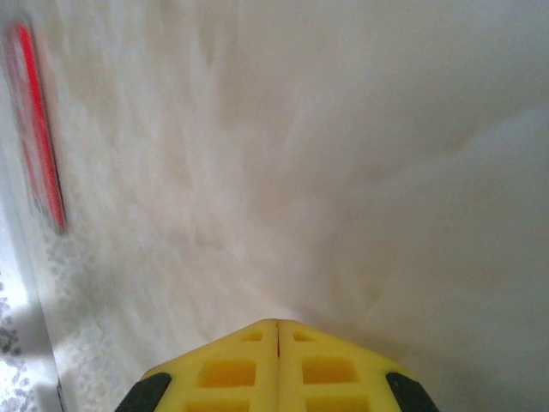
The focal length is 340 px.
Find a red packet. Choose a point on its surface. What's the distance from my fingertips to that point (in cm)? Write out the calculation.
Where the fingertips would meet: at (276, 337), depth ≈ 9.3 cm
Red packet: at (21, 62), depth ≈ 25.1 cm
Forward = object depth − fingertip depth = 25.1 − 9.3 = 15.8 cm
Right of the fingertips ≈ -19.1 cm
Down from the fingertips ≈ -14.6 cm
Total distance = √(forward² + right² + down²) = √(15.8² + (-19.1)² + (-14.6)²) = 28.8 cm
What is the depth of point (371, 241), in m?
0.076
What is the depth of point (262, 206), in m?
0.100
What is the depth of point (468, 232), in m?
0.061
